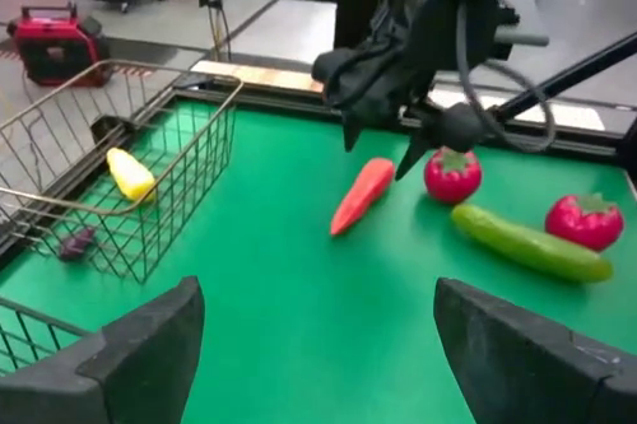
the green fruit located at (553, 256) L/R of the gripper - right
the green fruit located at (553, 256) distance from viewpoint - 0.416 m
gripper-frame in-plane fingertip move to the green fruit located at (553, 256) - 0.263 m to the right; 0.119 m down
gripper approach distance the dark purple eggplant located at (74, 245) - 0.331 m
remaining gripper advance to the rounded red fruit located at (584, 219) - 0.306 m
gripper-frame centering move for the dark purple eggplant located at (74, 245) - 0.248 m to the left; 0.126 m down
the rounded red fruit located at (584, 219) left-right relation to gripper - right
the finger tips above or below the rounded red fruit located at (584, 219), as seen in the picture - below
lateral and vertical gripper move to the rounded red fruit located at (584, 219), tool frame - 0.301 m to the right; 0.086 m down
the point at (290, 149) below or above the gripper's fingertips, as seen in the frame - above
